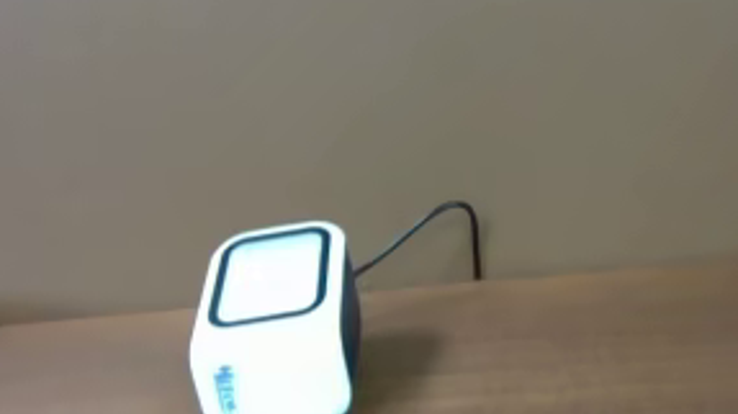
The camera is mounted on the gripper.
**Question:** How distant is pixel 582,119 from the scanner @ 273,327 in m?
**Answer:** 0.252 meters

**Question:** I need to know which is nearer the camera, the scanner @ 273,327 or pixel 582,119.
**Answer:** the scanner @ 273,327

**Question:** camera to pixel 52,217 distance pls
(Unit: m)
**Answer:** 0.723 meters

